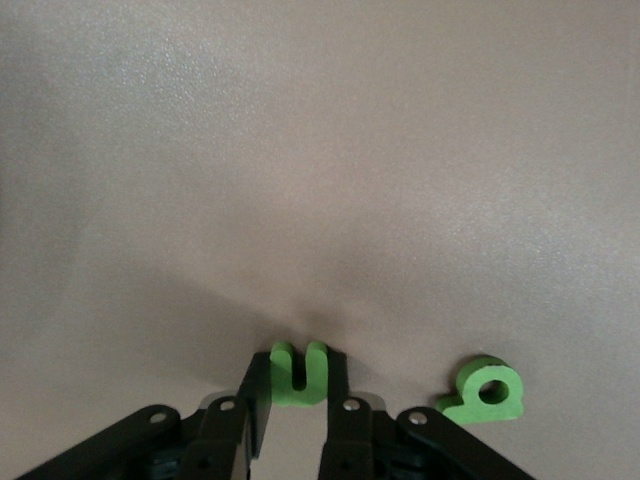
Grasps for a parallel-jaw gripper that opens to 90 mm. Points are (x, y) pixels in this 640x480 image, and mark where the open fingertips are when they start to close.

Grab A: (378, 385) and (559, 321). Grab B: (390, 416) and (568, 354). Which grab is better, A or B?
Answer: B

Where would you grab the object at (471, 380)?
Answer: [[480, 437], [482, 332]]

